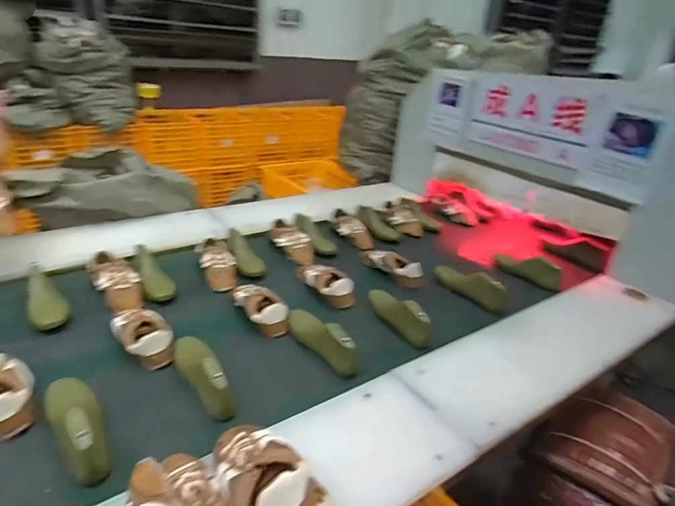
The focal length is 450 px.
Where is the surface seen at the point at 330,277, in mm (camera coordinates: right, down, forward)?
(-20, 71, 1295)

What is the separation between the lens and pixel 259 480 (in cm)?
60.5

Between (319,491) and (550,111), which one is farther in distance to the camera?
(550,111)

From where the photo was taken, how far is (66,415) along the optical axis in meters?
0.73

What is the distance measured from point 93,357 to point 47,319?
165mm

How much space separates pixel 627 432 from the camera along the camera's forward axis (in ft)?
3.65

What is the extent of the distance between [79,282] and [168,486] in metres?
0.80

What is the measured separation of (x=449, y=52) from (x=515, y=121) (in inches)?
30.09

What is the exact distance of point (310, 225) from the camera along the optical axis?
1608 mm

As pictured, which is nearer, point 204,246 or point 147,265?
point 147,265

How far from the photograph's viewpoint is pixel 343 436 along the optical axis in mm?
884

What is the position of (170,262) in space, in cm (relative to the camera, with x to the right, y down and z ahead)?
(-50.9, 2.8, 136.6)

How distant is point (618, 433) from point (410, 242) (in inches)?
37.17

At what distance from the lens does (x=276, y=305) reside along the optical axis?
110.7 centimetres

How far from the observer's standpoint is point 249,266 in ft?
4.68

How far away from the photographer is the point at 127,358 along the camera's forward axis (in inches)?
39.91

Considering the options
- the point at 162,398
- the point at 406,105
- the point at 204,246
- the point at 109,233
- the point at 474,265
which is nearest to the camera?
the point at 162,398

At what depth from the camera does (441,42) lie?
89.30 inches

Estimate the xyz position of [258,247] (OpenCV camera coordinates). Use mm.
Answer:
(-284, -21, 1613)

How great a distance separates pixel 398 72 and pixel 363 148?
1.477 feet

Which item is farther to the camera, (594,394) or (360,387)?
(594,394)

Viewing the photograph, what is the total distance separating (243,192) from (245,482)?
6.555 ft

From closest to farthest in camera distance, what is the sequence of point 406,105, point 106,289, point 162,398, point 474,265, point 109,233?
1. point 162,398
2. point 106,289
3. point 109,233
4. point 474,265
5. point 406,105
